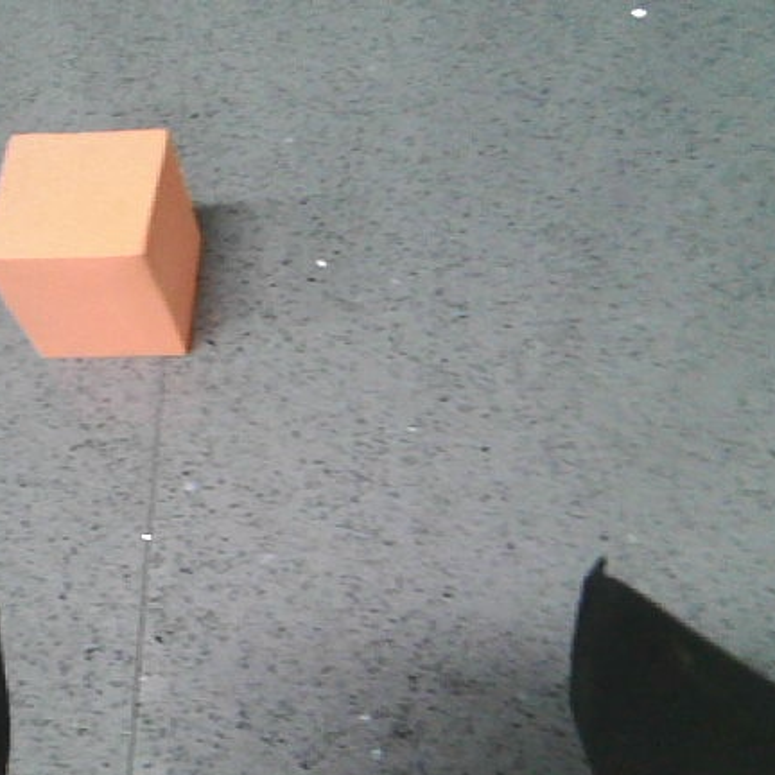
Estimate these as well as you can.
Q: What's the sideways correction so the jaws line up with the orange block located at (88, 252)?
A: 0.067 metres to the left.
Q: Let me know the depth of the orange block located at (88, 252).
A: 0.303 metres.
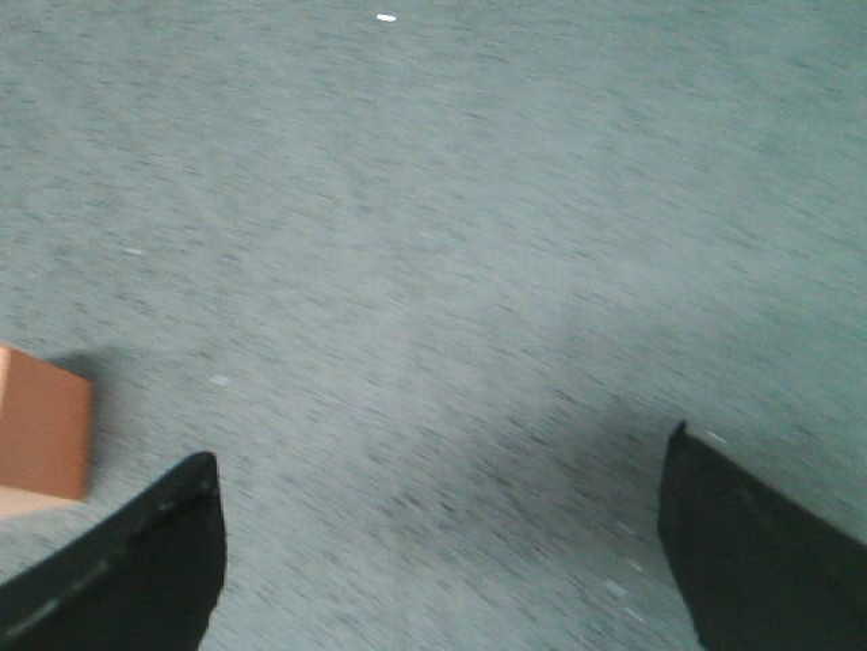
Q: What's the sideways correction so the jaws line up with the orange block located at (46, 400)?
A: 0.175 metres to the left.
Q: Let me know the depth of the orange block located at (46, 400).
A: 0.300 metres.
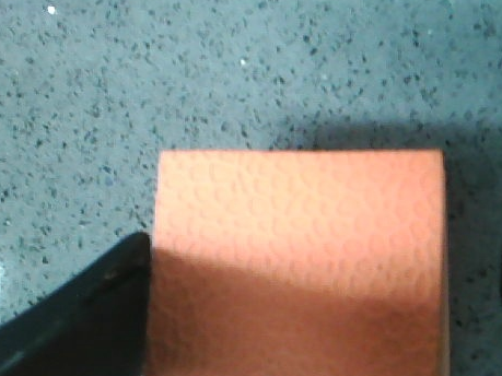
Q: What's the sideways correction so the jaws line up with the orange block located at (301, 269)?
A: 0.006 metres to the left.
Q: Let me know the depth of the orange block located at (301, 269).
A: 0.101 metres.
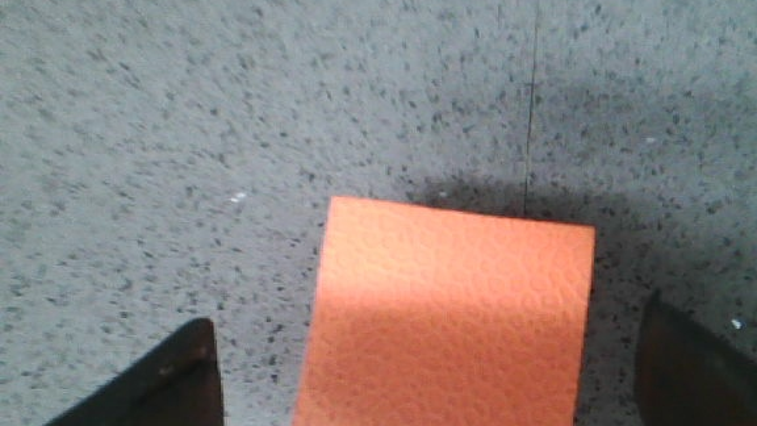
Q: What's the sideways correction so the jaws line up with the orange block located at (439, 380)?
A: 0.002 metres to the right.
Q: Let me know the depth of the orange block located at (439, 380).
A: 0.139 metres.
